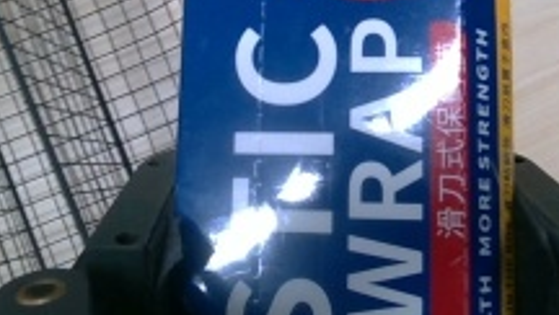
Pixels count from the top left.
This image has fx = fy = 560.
### Say which is more distant from the camera: the box at x=337, y=163 or pixel x=55, y=65.
Pixel x=55, y=65.

### I need to know: is pixel x=236, y=215 over 2in from the camera?
Yes.

### what depth is pixel x=443, y=243 at
[inches] A rough figure will do.
~3in.

### For this image, determine the depth of pixel x=73, y=122. [inches] A rough figure will do.
~14in.

### Pixel x=169, y=256 is how far from the camera (inches)? A rough figure will do.
~3in.

### What's the depth of pixel x=529, y=308 in this frame (inches)? A rough figure will do.
~3in.

### How far from the camera would you say pixel x=84, y=40 is (inches)? A rough figure will do.
~14in.

